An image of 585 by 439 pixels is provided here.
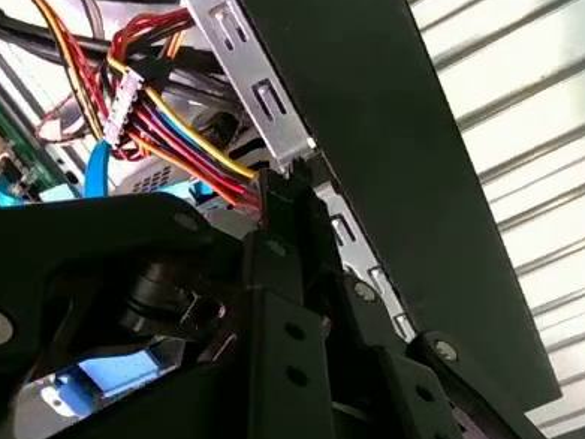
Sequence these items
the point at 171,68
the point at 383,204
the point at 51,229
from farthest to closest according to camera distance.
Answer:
1. the point at 171,68
2. the point at 383,204
3. the point at 51,229

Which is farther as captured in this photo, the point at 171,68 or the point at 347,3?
the point at 171,68

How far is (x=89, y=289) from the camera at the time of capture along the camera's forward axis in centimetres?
9.6

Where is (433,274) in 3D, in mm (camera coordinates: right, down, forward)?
(44, 18, 191)

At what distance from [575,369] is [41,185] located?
40.1cm

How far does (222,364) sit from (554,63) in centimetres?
31.6

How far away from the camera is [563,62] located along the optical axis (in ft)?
1.124

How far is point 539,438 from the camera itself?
0.353ft

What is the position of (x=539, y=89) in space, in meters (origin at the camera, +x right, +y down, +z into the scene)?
(0.139, -0.073, 0.349)

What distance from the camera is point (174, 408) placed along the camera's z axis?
76 mm

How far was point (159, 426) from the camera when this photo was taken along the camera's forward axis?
7.2cm

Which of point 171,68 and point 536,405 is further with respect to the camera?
point 171,68

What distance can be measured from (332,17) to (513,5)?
214mm

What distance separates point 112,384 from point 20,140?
0.165 metres

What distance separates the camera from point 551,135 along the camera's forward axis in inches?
14.34

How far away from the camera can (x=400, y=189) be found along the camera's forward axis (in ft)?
0.574

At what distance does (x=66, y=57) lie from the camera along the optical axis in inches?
9.42

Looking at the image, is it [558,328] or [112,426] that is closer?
[112,426]

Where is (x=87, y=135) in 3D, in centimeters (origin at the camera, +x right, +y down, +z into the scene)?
(-11.6, -4.8, 33.1)

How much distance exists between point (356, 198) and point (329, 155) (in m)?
0.016

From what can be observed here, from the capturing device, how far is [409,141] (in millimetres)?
168

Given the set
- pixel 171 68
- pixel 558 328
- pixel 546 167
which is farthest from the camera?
pixel 558 328

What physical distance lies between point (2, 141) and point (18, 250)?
26.4 cm
